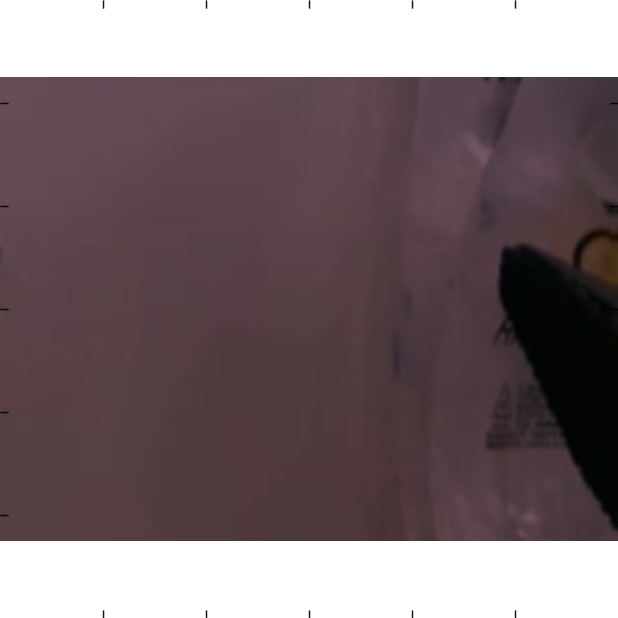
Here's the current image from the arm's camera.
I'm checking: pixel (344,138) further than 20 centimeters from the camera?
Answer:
yes
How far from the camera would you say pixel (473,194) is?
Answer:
47.8 centimeters
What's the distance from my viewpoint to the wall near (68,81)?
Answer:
45.2 centimeters
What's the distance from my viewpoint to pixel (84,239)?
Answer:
47.7 centimeters
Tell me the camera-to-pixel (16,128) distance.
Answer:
45.1 centimeters
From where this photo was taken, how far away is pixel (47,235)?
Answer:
47.1 centimeters
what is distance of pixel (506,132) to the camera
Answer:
48.5 centimeters
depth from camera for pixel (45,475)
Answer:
50.9 centimeters
